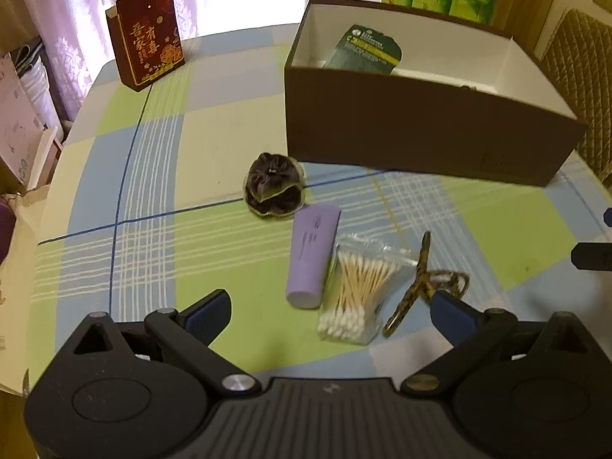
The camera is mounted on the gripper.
**Question:** So between the dark scrunchie and the red box seen at (147, 38), which one is the smaller item in reality?
**Answer:** dark scrunchie

**Question:** For the red box seen at (147, 38), the stationary target, which direction must the purple tube be moved horizontally in the image?
**Answer:** left

**Question:** The brown box seen at (421, 133) doesn't move. Which direction in the frame, up or down, does the green packet have to travel to reach it?
**Answer:** down

**Question:** To reach the brown box seen at (421, 133), which vertical direction in the picture must the red box seen at (147, 38) travel?
**Answer:** down

**Question:** To reach the brown box seen at (421, 133), which way would the red box seen at (147, 38) need to slide across the image, right or left?
**Answer:** right

